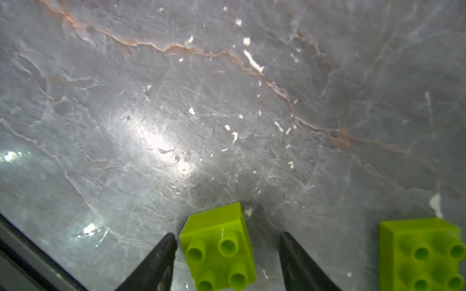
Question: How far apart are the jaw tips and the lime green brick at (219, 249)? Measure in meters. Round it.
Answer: 0.02 meters.

